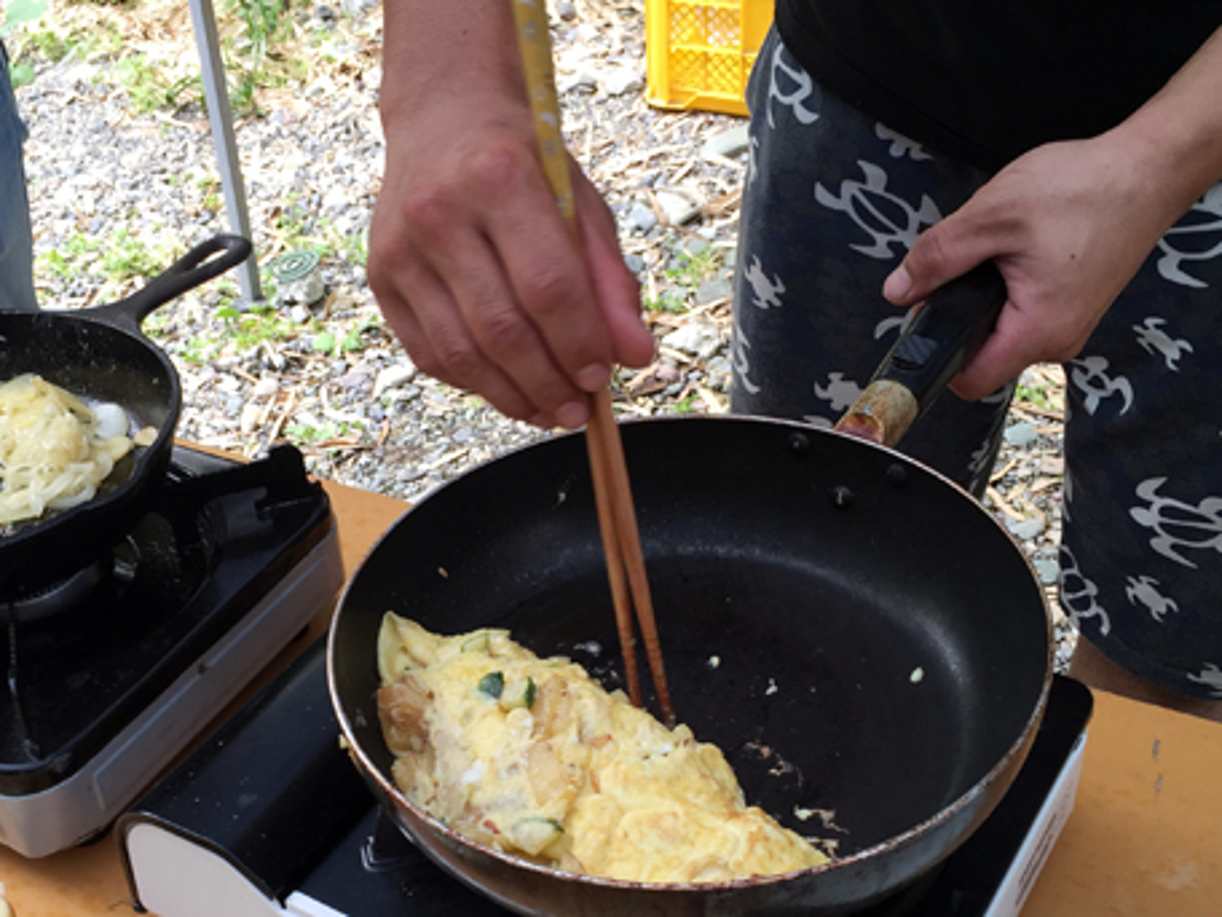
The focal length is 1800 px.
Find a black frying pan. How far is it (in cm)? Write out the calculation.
Location: (751, 636)
Opposite edges: (333, 626), (1046, 663)
Size in pixels = sqrt((1046 - 333)^2 + (663 - 626)^2) = 714 px
Real size: about 29.7 cm
Distance = focal length * real size / size in pixels = 1800 * 29.7 / 714 = 74.9 cm
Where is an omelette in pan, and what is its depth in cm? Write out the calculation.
Location: (566, 765)
Opposite edges: (384, 679), (824, 862)
Size in pixels = sqrt((824 - 384)^2 + (862 - 679)^2) = 477 px
Real size: about 18.5 cm
Distance = focal length * real size / size in pixels = 1800 * 18.5 / 477 = 69.8 cm
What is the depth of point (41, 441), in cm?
85.8
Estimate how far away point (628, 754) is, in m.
0.703
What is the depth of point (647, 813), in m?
0.678
